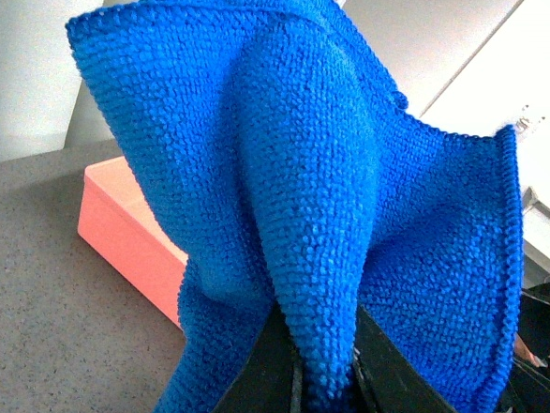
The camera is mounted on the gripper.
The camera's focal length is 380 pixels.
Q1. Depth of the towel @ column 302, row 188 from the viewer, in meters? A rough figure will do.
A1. 0.08 meters

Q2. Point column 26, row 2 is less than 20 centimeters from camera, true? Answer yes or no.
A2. No

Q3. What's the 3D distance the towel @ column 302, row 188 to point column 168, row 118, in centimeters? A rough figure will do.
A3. 3 centimeters

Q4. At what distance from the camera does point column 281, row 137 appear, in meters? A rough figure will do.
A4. 0.08 meters

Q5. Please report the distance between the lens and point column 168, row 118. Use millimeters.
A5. 84 millimeters

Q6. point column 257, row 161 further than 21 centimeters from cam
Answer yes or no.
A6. No

